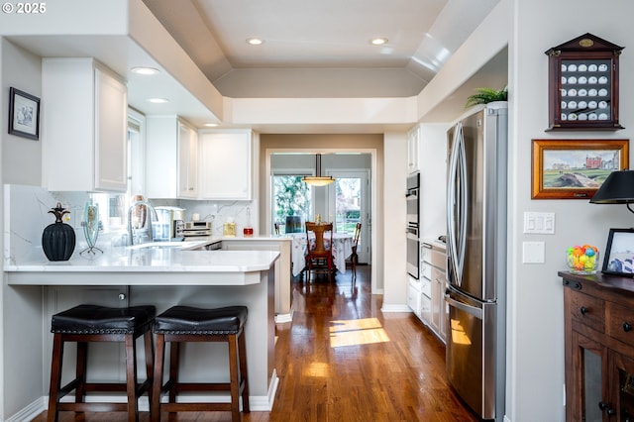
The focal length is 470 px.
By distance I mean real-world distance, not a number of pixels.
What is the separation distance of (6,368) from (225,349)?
1140 millimetres

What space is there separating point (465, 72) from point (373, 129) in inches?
76.7

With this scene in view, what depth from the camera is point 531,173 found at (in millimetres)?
2439

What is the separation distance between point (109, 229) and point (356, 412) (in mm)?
2464

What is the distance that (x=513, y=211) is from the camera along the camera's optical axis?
2.46 metres

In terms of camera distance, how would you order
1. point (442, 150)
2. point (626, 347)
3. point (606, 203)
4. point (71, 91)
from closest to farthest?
point (626, 347) < point (606, 203) < point (71, 91) < point (442, 150)

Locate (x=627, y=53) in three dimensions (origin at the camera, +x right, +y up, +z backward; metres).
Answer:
(1.62, 0.82, -2.43)

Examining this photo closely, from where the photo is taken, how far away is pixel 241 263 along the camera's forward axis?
2.59m

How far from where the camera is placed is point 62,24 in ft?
8.14

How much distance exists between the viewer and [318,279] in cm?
787

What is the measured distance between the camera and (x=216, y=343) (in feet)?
9.17

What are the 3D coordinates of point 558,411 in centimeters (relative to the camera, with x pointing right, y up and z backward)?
(125, -104, -243)

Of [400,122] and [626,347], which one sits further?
[400,122]

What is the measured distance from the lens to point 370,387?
10.3 feet

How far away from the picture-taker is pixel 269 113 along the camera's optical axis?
501 centimetres

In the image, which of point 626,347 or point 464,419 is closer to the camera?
point 626,347

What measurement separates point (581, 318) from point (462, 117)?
1367 mm

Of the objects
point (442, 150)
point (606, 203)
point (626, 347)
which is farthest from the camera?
point (442, 150)

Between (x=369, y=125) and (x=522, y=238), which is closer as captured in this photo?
(x=522, y=238)

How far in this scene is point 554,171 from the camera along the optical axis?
244cm

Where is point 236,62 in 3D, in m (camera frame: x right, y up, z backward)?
(-0.91, 1.67, -5.27)

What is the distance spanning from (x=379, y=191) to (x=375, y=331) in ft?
7.81

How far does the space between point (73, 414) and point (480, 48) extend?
3360mm
